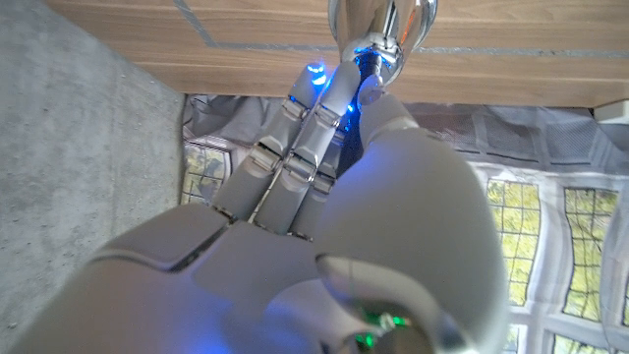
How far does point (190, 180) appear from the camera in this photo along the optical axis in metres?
0.669

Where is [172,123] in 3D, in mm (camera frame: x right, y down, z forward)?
(-442, -171, 661)

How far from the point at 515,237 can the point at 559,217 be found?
158 millimetres

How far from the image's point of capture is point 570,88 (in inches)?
22.30

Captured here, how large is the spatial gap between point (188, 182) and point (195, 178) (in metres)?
0.028

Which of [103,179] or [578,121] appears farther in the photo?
[578,121]

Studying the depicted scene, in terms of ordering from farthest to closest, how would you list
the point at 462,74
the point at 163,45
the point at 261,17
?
the point at 462,74 > the point at 163,45 > the point at 261,17

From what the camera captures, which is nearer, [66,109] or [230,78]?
[66,109]

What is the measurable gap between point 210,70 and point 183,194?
0.356 metres

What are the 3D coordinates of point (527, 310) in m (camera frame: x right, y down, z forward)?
(0.633, 0.352, 0.663)

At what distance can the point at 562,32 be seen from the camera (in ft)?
1.219

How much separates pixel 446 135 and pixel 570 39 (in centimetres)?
28.0

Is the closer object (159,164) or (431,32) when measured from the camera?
(431,32)

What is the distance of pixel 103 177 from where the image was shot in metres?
0.458

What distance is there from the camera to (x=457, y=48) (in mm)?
420

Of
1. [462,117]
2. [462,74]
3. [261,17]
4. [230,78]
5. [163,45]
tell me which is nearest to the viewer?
[261,17]

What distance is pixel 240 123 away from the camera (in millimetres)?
665

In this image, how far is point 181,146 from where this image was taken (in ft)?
2.250

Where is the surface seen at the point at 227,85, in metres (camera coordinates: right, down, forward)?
(-0.255, -0.258, 0.612)

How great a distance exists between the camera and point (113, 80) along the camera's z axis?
474 mm

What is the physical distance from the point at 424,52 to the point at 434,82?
0.485ft

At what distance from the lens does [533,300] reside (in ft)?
2.165

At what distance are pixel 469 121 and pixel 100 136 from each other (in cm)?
92.9
